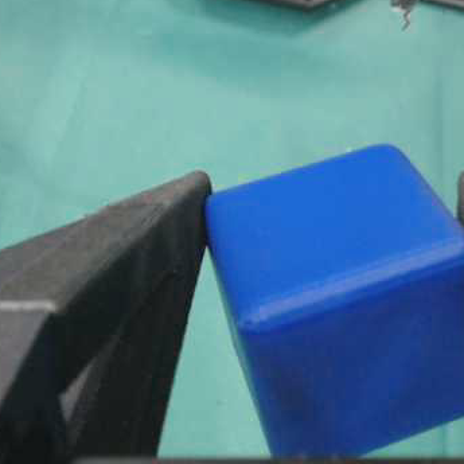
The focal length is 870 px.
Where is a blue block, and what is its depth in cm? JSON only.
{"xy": [347, 265], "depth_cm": 11.3}
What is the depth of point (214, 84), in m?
0.551
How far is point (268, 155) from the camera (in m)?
0.530
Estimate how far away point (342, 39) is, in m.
0.604
